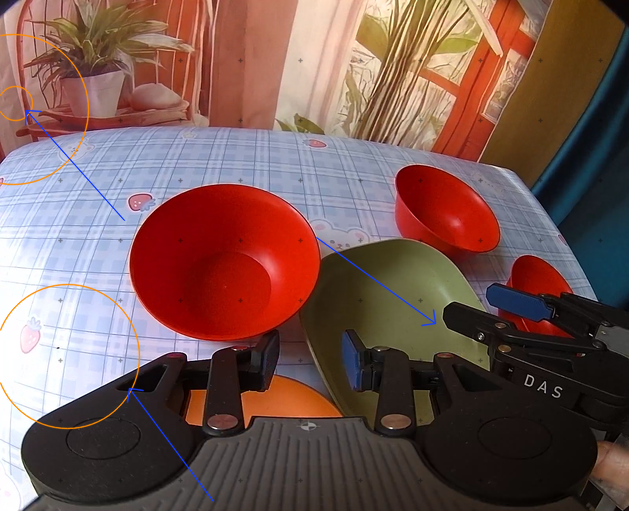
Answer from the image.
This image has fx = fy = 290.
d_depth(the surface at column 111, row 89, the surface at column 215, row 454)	27.0 cm
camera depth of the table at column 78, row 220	21.1 cm
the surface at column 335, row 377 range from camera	17.1 cm
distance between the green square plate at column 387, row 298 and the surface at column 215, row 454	18.7 cm
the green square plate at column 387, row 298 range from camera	21.6 cm
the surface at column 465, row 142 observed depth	43.0 cm
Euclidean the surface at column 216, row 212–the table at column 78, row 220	15.3 cm
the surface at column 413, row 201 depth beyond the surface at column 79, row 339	12.1 cm
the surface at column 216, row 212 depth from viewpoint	19.9 cm
